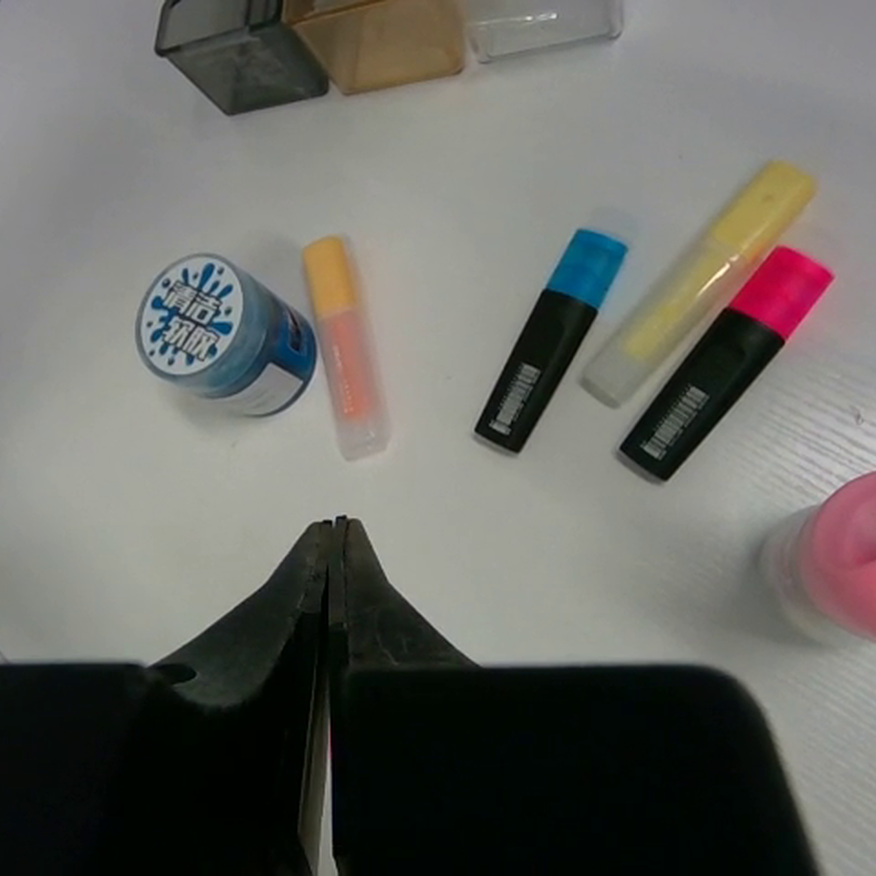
how far the smoky grey bin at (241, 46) from gripper fingers
331 millimeters
Question for the scene: gripper goes 380 millimeters ahead in its facing direction — is the orange highlighter still beyond it?
No
